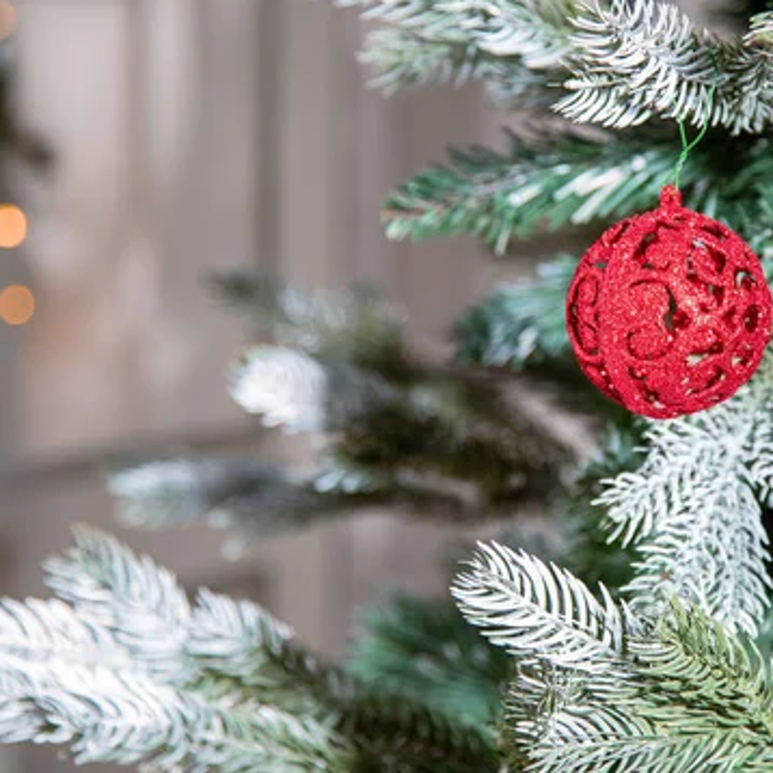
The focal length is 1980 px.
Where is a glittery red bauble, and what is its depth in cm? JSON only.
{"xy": [670, 312], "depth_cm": 55.4}
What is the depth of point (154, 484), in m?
0.804
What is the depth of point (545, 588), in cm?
52.5
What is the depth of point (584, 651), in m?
0.517
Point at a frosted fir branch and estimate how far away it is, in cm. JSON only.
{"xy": [173, 683], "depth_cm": 63.4}
